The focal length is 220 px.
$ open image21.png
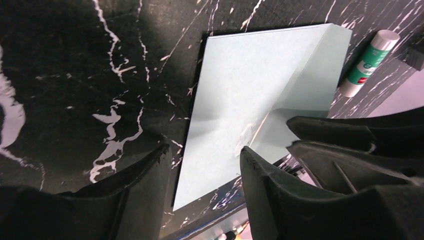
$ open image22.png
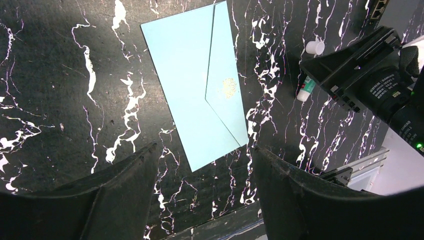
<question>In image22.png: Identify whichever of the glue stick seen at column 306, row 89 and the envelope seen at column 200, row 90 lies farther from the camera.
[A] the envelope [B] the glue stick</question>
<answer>[B]</answer>
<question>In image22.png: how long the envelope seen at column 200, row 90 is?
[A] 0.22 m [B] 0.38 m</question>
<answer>[A]</answer>
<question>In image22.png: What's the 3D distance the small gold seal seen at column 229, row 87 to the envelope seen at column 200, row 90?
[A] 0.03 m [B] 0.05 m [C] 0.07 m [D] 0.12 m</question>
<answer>[B]</answer>
